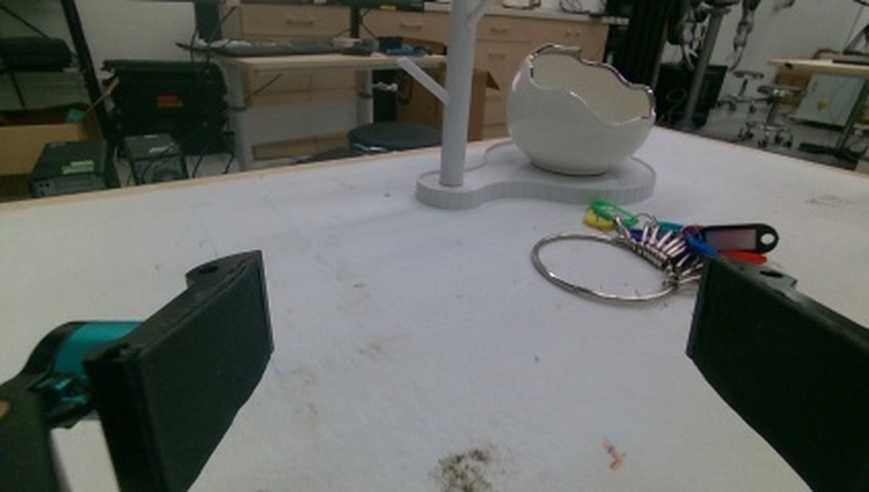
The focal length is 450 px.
Q1. how wide is the bowl, more than 8 centimetres? (yes/no)
A1. yes

Q2. Find the distance between the bowl and the camera. In centimeters, please.
A2. 36.4

